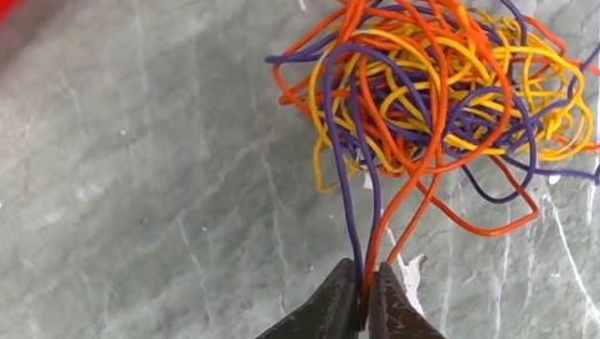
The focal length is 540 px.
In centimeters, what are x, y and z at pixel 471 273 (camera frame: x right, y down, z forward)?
(7.3, 4.4, 21.7)

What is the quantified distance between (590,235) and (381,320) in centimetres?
18.8

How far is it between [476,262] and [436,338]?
0.141 meters

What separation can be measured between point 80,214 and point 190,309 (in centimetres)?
4.6

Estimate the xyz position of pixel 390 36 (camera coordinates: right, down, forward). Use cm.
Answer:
(2.8, -4.0, 16.1)

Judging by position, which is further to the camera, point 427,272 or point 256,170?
point 427,272

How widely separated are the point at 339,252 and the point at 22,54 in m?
0.115

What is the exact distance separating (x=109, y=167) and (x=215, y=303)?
0.056m

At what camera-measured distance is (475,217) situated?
0.216m

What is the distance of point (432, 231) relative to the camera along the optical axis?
8.27 inches

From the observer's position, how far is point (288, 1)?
0.611 ft

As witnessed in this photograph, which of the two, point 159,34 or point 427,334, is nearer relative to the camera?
point 427,334

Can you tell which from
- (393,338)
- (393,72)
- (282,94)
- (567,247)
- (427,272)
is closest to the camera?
(393,338)

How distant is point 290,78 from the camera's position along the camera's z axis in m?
0.187

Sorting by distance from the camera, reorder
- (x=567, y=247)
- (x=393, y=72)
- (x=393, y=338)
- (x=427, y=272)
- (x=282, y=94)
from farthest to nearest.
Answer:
(x=567, y=247) → (x=427, y=272) → (x=282, y=94) → (x=393, y=72) → (x=393, y=338)

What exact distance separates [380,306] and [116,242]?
102mm

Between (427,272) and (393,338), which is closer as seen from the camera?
(393,338)

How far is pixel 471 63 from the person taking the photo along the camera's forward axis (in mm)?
161

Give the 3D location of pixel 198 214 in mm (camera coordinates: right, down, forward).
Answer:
(-32, 15, 182)

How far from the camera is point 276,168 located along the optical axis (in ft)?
0.620

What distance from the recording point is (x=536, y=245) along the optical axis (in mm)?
227

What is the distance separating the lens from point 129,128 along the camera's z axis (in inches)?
6.88

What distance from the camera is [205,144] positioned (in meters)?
0.182
